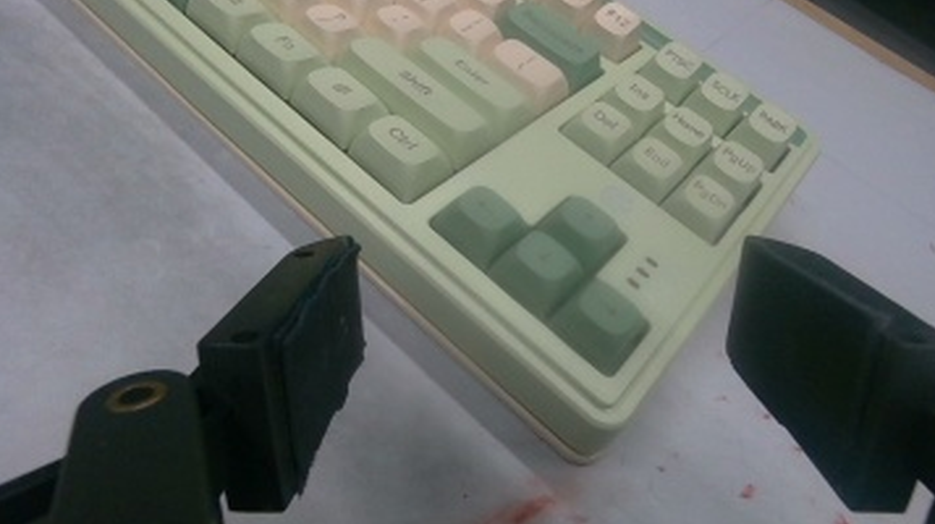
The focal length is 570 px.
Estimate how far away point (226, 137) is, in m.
0.16
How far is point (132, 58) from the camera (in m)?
0.17
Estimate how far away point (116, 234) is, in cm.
13.8
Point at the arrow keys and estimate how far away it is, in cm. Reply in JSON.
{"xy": [543, 263], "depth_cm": 13.3}
